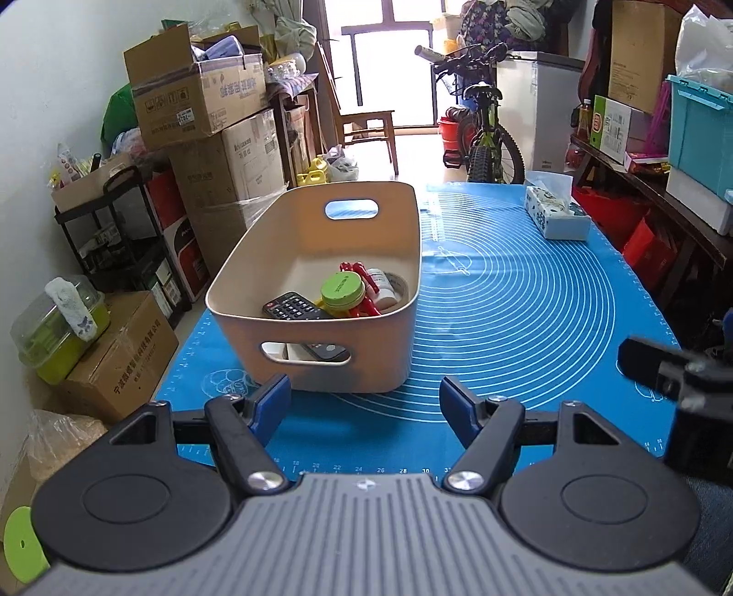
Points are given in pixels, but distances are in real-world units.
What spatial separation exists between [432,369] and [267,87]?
130.8 cm

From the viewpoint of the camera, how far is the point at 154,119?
2.565 ft

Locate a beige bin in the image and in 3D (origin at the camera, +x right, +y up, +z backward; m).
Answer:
(257, 330), at (-0.093, -0.027, -0.280)

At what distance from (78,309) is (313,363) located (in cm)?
82.4

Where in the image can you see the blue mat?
(527,321)

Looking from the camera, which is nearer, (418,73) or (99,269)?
(99,269)

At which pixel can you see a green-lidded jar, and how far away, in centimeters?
(344, 288), 37.5 centimeters

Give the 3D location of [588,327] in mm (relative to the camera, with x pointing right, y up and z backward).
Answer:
(285, -36, -371)

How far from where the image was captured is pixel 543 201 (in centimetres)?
54.3

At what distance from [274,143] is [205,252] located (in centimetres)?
50.7

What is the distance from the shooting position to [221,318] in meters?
0.279

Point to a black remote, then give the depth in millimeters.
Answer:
[293, 307], 399 millimeters

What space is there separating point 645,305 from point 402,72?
10.351 ft

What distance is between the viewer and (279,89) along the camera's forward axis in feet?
3.708

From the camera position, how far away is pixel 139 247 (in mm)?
1008

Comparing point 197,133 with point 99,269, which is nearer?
point 197,133

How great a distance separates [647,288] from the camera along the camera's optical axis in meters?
0.804

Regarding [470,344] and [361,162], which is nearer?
[470,344]

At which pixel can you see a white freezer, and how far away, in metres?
(541, 115), 1.266 metres

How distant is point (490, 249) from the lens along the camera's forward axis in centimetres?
52.7

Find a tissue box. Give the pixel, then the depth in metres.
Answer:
[557, 211], 0.508 metres

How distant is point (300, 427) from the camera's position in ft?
1.030

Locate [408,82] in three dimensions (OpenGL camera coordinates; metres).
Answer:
(0.396, 2.053, -2.763)
